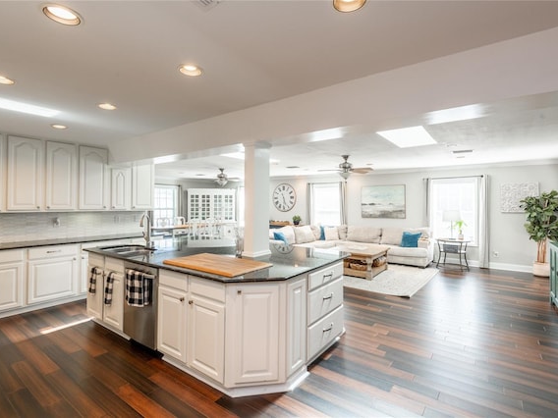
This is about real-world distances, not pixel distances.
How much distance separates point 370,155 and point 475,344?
3.49 meters

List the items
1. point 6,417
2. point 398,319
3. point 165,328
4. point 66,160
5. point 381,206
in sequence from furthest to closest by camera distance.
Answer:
point 381,206, point 66,160, point 398,319, point 165,328, point 6,417

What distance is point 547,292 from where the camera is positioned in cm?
484

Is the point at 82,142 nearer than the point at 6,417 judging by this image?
No

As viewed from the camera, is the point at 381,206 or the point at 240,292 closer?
the point at 240,292

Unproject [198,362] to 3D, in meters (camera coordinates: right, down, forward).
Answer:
(-0.64, 1.23, 2.37)

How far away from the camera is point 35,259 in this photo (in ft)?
12.7

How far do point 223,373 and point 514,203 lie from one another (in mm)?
7049

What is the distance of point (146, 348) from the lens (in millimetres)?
2897

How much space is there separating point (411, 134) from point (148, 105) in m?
3.25

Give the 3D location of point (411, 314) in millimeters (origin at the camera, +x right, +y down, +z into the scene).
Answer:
(1710, 1368, 3876)

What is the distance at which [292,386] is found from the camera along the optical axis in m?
2.32

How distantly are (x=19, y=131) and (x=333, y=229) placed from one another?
6.84m

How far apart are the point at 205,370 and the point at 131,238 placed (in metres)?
3.28

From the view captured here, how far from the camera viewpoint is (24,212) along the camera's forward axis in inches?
162

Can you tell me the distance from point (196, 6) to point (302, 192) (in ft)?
26.7

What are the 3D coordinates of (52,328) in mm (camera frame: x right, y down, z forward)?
(-2571, 1356, 3359)

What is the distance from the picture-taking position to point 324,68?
2.09 metres

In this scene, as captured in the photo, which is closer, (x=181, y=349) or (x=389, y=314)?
(x=181, y=349)

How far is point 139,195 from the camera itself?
5300mm

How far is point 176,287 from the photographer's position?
2532mm

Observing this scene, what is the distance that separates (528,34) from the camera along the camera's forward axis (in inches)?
66.7

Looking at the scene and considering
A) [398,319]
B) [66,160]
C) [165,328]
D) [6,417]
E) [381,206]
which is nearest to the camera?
[6,417]
